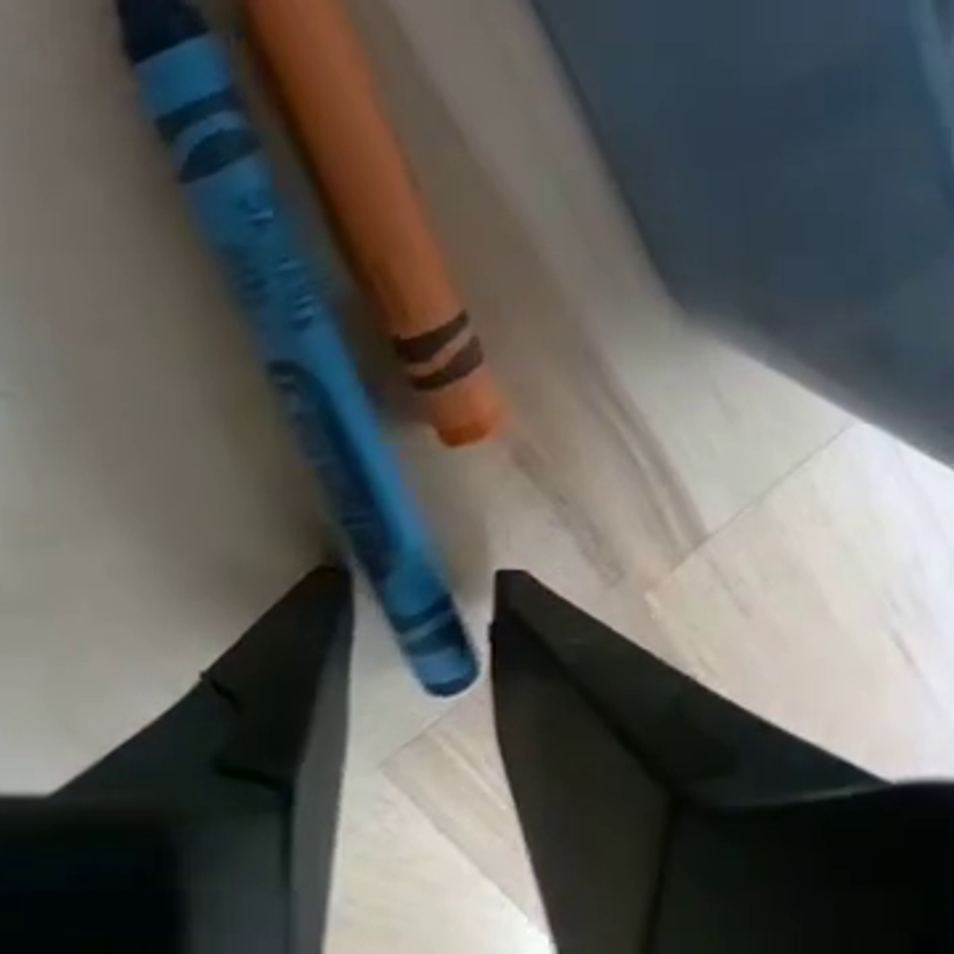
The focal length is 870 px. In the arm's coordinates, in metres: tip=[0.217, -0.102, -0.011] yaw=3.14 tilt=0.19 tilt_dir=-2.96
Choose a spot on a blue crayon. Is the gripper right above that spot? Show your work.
Blue crayon: pixel (178, 56)
Where the gripper would land: (435, 617)
Error right in the picture ≈ -0.027 m
Error up in the picture ≈ 0.064 m
Picture right, in the arm's axes = (cos(yaw), sin(yaw)) = (cos(3.14), sin(3.14)) = (-1.000, 0.002)
Picture up, in the arm's axes = (-sin(yaw), cos(yaw)) = (-0.002, -1.000)
Move = error right × picture right + error up × picture up = -0.027 × (-1.000, 0.002) + 0.064 × (-0.002, -1.000) = (0.027, -0.064) m
Target = tip + move = (0.217, -0.102) + (0.027, -0.064) = (0.244, -0.166) m
Length of the move = √(0.027² + (-0.064)²) = 0.069 m
Lined up (within 0.02 m)? 0.069 ≥ 0.02, so no
